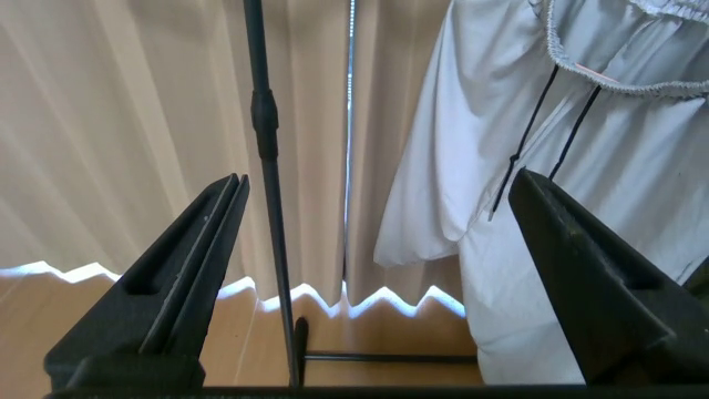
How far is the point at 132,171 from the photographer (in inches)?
35.82

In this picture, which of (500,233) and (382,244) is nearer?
(500,233)

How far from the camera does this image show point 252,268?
1.120m

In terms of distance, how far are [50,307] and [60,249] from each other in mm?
189

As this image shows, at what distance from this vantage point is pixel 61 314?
113.7 centimetres

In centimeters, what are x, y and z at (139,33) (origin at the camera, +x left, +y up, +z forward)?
(38.4, 30.0, 64.7)

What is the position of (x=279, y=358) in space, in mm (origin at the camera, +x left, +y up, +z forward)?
(209, -461, 1045)

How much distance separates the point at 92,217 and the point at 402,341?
38.13 inches

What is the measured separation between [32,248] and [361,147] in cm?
116.0

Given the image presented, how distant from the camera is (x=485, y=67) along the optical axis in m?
0.499

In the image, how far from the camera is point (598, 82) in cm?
36.7

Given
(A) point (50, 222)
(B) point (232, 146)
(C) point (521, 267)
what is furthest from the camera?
(A) point (50, 222)

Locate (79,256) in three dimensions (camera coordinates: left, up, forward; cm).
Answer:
(89.2, -18.7, 117.0)

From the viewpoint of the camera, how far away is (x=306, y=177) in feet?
2.993

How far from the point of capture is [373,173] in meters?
0.858

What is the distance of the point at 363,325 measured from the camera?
1136 millimetres

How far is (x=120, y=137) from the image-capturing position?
84.5 centimetres

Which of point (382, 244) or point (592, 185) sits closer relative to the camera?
point (592, 185)

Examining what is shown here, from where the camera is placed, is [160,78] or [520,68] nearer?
[520,68]

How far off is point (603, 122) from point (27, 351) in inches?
58.74

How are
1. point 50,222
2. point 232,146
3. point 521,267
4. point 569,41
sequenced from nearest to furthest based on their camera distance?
1. point 569,41
2. point 521,267
3. point 232,146
4. point 50,222

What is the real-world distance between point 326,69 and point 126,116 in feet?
1.585

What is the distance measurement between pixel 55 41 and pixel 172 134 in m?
0.258
